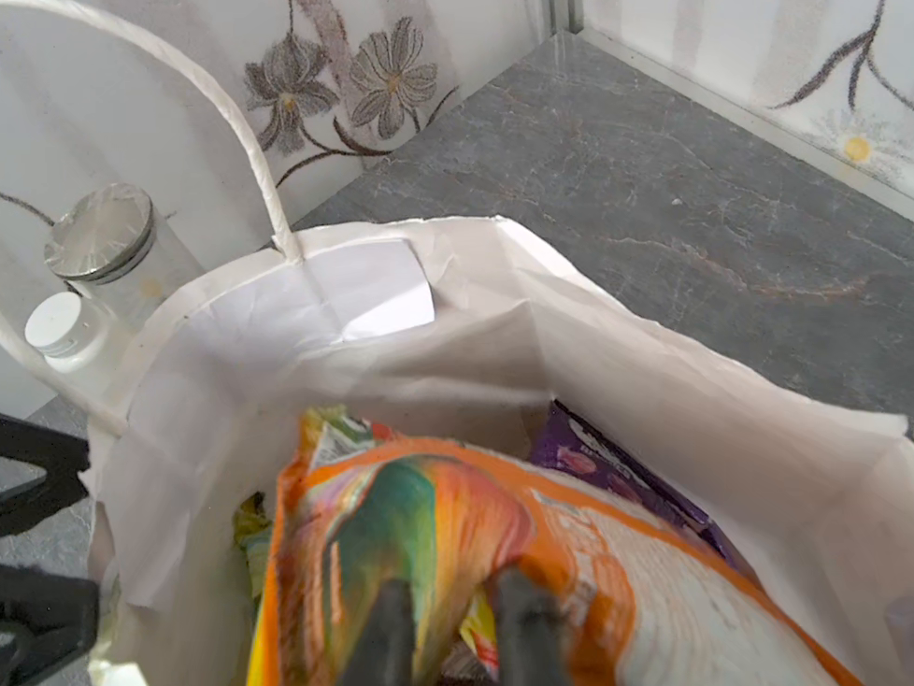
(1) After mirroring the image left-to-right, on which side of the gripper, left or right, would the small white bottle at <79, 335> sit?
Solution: Right.
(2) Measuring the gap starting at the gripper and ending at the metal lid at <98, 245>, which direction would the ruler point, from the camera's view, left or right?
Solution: Left.
